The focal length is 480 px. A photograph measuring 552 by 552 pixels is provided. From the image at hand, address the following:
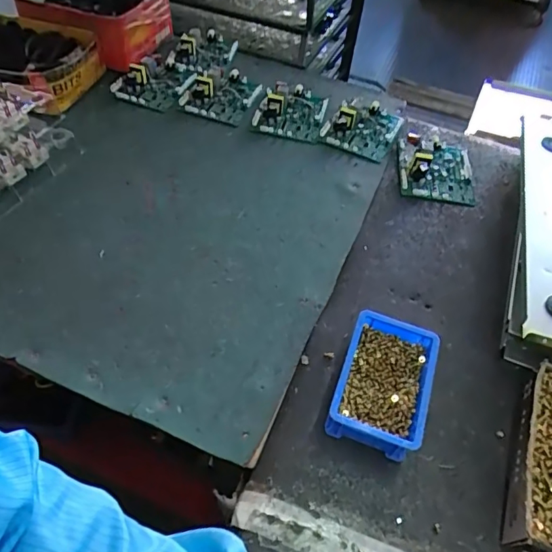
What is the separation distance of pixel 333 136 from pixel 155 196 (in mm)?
345

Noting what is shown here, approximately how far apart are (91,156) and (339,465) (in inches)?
25.19

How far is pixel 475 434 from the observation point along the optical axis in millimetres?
566

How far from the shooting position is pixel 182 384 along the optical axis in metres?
0.58

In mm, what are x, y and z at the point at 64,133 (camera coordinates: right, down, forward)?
(-356, -239, 814)

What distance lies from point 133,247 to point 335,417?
0.39m

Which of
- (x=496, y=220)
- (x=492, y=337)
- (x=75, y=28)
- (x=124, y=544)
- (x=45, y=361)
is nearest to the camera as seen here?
(x=124, y=544)

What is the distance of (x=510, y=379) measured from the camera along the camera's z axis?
618 mm

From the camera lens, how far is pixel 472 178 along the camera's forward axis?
88.0 centimetres

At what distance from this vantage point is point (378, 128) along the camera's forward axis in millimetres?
919

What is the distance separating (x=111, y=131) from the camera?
856 mm

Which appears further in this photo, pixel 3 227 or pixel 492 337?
pixel 3 227

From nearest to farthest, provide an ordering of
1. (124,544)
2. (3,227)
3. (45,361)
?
(124,544)
(45,361)
(3,227)

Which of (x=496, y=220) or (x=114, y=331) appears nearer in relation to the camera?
(x=114, y=331)

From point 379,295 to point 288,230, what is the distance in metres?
0.17

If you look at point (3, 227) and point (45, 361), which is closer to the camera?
point (45, 361)

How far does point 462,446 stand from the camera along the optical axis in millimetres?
556

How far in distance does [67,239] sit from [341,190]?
0.44m

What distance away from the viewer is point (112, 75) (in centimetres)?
95.7

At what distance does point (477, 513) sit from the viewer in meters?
0.51

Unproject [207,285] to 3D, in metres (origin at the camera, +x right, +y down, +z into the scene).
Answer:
(-0.095, 0.014, 0.674)

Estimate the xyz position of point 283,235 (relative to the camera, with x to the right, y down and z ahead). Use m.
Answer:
(0.011, -0.062, 0.741)

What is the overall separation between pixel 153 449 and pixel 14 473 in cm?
71.8
